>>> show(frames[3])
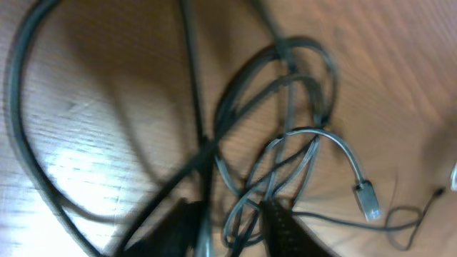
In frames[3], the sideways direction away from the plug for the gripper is left.
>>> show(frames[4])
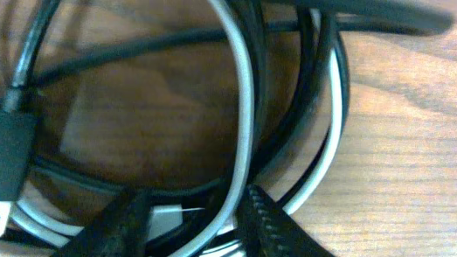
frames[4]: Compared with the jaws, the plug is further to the left in the image.
